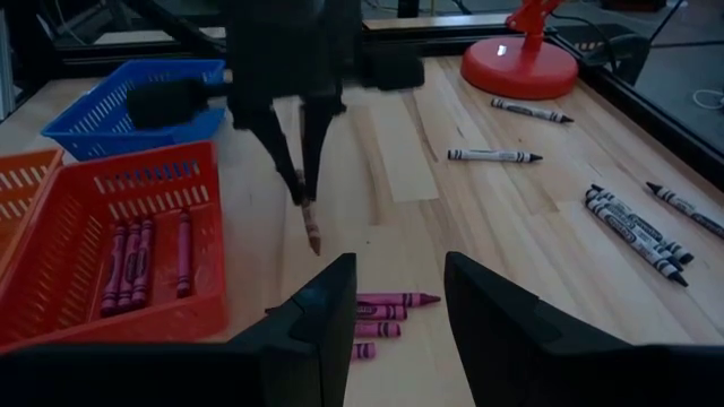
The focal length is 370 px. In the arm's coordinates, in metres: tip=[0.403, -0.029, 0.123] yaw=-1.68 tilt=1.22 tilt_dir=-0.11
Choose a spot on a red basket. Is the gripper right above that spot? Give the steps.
Red basket: at (68, 244)
Going straight down, the gripper lands: below the picture
Error right in the picture: about -0.212 m
Error up in the picture: about 0.097 m
Picture right, in the arm's axes = (cos(yaw), sin(yaw)) = (cos(-1.68), sin(-1.68)) = (-0.109, -0.994)
Picture up, in the arm's axes = (-sin(yaw), cos(yaw)) = (0.994, -0.109)
Move = error right * picture right + error up * picture up = -0.212 * (-0.109, -0.994) + 0.097 * (0.994, -0.109) = (0.120, 0.200) m
New position = tip + move = (0.403, -0.029) + (0.120, 0.200) = (0.523, 0.171) m
Length of the move = sqrt(0.120^2 + 0.200^2) = 0.233 m
Lined up (within 0.02 m)? 0.233 >= 0.02, so no
